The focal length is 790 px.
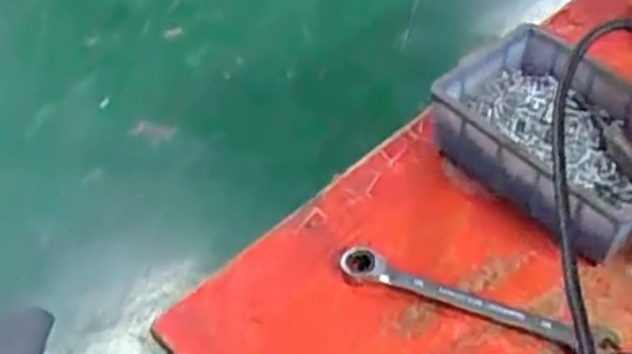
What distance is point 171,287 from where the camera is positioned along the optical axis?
1410 millimetres

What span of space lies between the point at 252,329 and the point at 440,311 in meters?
0.104

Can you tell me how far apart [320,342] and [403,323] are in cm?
4.7

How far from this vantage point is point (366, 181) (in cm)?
50.0

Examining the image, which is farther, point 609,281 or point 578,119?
point 578,119

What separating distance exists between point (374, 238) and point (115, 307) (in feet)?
3.469

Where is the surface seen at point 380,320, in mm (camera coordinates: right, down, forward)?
(36, 79, 433)

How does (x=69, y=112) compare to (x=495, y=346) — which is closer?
(x=495, y=346)

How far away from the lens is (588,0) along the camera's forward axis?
603 mm

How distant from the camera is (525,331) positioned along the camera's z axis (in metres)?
0.418

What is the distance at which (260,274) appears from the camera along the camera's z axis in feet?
1.504

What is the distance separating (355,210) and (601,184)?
148 millimetres

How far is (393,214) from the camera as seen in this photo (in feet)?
1.598

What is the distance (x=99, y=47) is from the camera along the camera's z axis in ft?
6.243

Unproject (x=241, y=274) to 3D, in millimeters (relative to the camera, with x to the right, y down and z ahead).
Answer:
(-43, 57, 459)

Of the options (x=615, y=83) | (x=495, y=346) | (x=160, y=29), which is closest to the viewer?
(x=495, y=346)

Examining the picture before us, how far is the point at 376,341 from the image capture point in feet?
1.395

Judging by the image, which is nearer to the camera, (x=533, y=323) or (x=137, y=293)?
(x=533, y=323)

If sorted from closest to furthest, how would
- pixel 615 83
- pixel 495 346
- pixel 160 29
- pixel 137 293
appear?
pixel 495 346 < pixel 615 83 < pixel 137 293 < pixel 160 29

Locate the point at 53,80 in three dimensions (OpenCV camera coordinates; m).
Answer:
(-0.646, -0.238, 1.962)

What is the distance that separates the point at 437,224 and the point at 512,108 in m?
0.090

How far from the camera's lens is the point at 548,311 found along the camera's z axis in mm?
426

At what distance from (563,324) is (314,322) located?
13.4 centimetres
